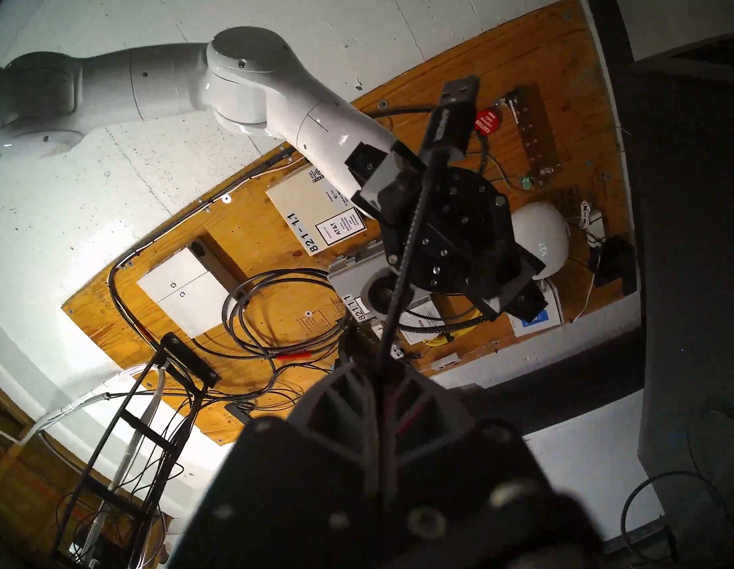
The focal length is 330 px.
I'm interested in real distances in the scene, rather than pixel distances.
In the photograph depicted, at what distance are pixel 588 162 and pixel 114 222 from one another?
1.798 m

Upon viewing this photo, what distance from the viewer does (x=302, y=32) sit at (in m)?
0.857

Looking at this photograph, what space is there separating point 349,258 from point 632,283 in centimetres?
125.4

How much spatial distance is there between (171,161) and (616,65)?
5.022 ft

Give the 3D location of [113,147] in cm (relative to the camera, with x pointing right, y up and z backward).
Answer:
(-91.8, 48.8, -104.2)

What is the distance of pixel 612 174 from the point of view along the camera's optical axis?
1.044 metres

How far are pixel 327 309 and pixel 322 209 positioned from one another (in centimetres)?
51.9

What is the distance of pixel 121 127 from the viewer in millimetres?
1007

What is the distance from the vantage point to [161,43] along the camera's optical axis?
86.1cm

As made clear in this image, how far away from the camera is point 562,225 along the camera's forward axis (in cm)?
103.4

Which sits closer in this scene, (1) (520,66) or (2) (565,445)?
(1) (520,66)

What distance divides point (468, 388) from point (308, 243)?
1201 millimetres

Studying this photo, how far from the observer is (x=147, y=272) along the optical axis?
118.4 centimetres

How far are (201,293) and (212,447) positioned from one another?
4.479ft

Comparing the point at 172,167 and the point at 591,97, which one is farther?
the point at 172,167

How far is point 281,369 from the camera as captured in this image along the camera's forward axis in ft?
4.984

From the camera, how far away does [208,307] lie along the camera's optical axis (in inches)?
49.49

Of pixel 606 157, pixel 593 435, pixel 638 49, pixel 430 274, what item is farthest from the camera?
pixel 593 435

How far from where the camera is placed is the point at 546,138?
3.238ft

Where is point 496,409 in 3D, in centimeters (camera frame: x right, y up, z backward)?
(63.3, -61.6, -154.5)

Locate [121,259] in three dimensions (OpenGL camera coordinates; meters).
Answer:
(-1.017, 0.098, -1.258)

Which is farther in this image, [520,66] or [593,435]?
[593,435]

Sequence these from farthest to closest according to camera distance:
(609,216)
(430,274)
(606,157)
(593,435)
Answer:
(593,435)
(609,216)
(606,157)
(430,274)
